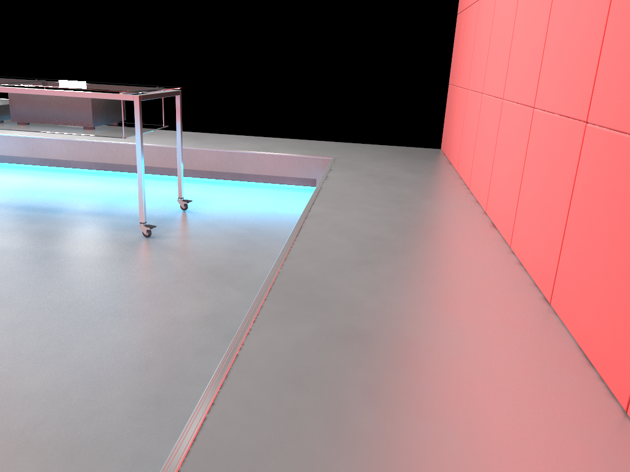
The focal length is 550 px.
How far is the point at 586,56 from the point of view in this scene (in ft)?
4.60

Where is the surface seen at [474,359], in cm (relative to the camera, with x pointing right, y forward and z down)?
(35, 121, 27)

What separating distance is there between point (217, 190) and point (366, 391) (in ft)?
9.12

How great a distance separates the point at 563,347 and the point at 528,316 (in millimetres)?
166

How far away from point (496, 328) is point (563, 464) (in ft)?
1.60

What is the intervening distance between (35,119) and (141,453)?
208 centimetres

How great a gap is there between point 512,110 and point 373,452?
1.64 m

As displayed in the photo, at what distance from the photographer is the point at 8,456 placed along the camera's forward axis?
1.20 m

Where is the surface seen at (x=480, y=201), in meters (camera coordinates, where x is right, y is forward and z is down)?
(0.79, 2.59, -0.16)

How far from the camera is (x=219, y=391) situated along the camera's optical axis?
1.05 metres

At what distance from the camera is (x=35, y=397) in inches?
55.2

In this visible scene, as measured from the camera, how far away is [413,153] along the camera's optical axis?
407 cm

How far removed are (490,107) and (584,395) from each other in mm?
1744

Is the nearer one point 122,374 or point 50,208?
point 122,374

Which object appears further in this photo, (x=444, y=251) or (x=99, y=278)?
(x=99, y=278)

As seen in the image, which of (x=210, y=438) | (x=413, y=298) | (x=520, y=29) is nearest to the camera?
(x=210, y=438)

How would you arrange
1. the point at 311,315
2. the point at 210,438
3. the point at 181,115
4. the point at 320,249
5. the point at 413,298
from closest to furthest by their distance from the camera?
the point at 210,438 < the point at 311,315 < the point at 413,298 < the point at 320,249 < the point at 181,115

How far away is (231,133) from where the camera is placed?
14.8 ft

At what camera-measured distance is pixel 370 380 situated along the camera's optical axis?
3.63 feet

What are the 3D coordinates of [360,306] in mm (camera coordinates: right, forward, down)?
(121, 1441, 188)

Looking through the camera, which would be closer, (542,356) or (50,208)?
(542,356)

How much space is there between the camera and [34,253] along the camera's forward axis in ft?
7.81

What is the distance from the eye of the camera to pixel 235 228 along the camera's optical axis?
2.89 meters
